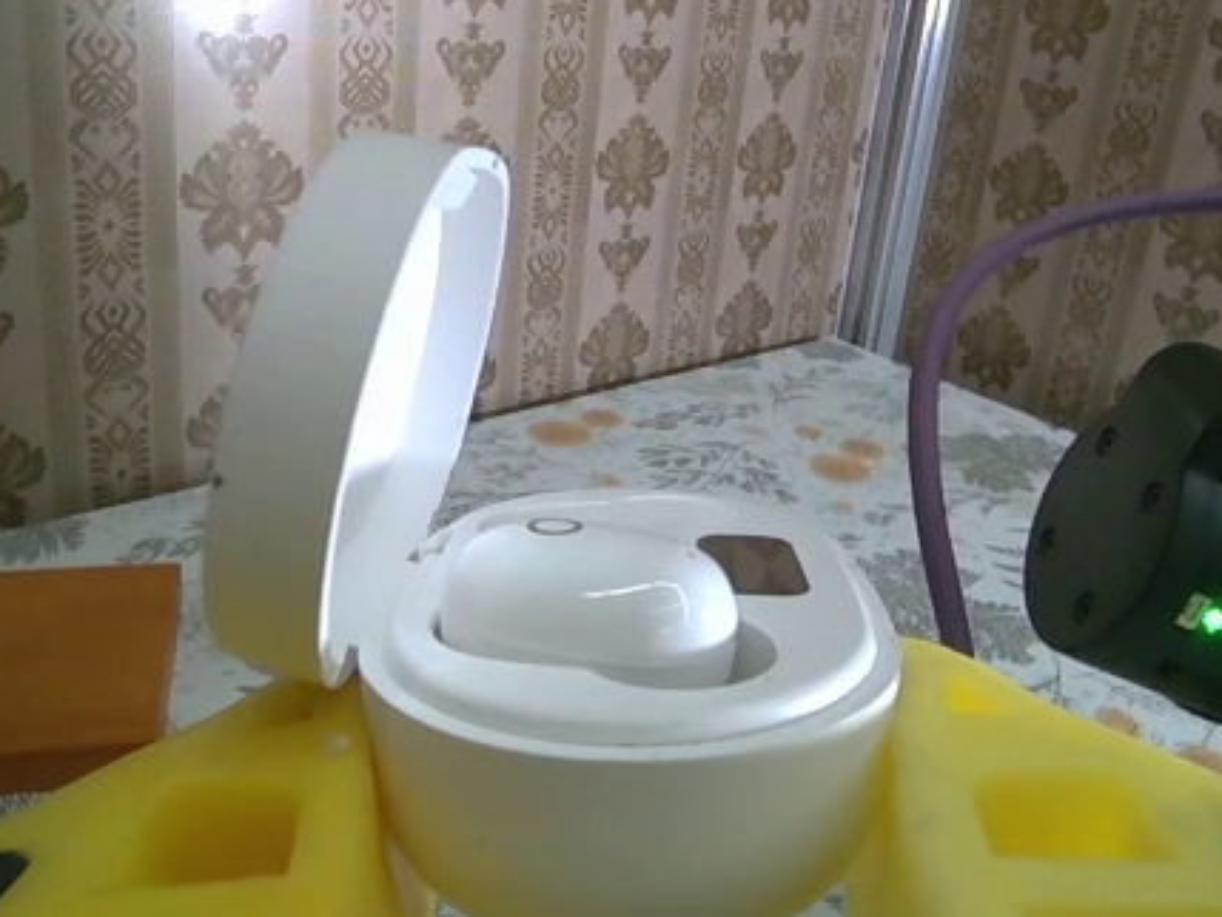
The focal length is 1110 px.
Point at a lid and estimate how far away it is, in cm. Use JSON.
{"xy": [354, 383], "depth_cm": 6.3}
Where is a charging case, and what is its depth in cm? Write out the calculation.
Position in the image: (599, 815)
Edges: (262, 294), (803, 907)
Size in the image = sqrt((803 - 262)^2 + (907 - 294)^2) = 818 px
Real size ≈ 5.2 cm
Depth = focal length * real size / size in the image = 1110 * 5.2 / 818 = 7.1 cm
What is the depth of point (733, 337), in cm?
90.9
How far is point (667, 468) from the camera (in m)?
0.693
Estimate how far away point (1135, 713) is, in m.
0.499
